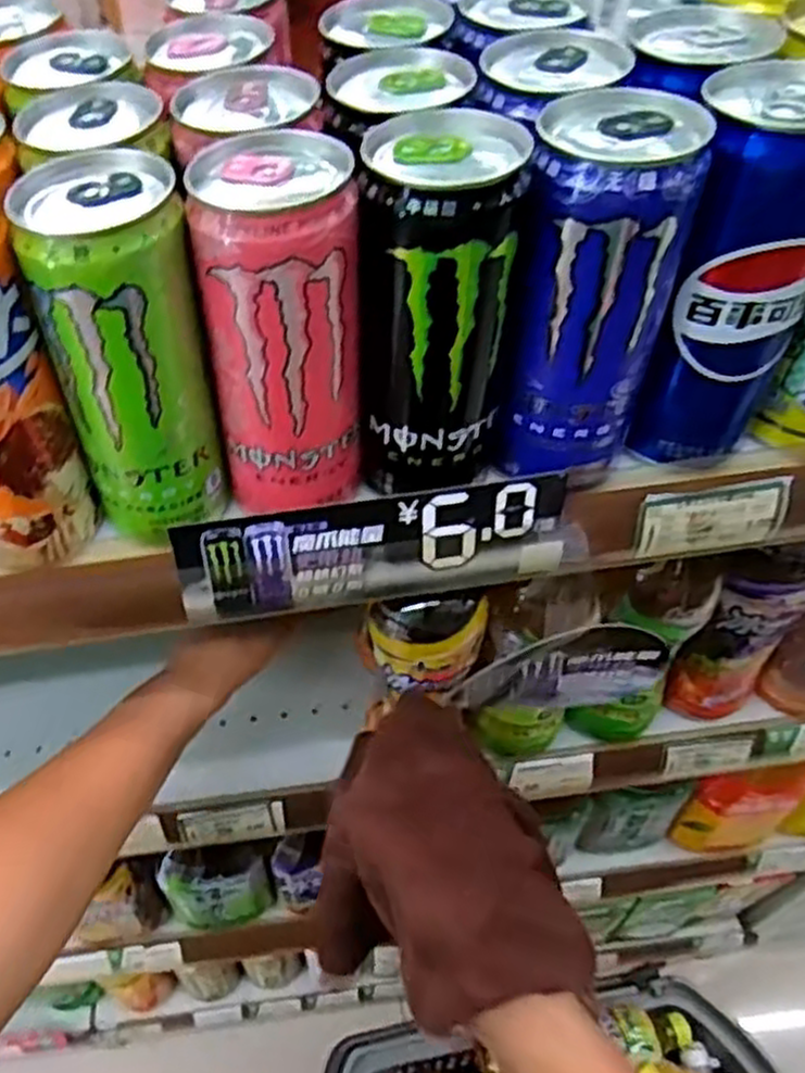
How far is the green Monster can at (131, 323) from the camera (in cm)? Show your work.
Opposite edges: (85, 152), (151, 545)
Physical size ≈ 15.0 cm
Size in pixels = sqrt((151 - 85)^2 + (545 - 152)^2) = 399 px
Focal length ≈ 830 px
Distance = focal length * physical size / size in pixels = 830 * 15.0 / 399 = 31.2 cm
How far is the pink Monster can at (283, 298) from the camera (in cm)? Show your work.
Opposite edges: (265, 131), (290, 511)
Physical size ≈ 14.2 cm
Size in pixels = sqrt((290 - 265)^2 + (511 - 131)^2) = 381 px
Distance = focal length * physical size / size in pixels = 830 * 14.2 / 381 = 30.9 cm
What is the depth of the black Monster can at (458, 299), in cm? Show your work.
Opposite edges: (446, 108), (446, 486)
Physical size ≈ 14.1 cm
Size in pixels = 486 - 108 = 378 px
Distance = focal length * physical size / size in pixels = 830 * 14.1 / 378 = 31.0 cm
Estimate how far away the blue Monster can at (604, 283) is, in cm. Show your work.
Opposite edges: (621, 88), (572, 479)
Physical size ≈ 14.8 cm
Size in pixels = sqrt((621 - 572)^2 + (479 - 88)^2) = 394 px
Distance = focal length * physical size / size in pixels = 830 * 14.8 / 394 = 31.2 cm
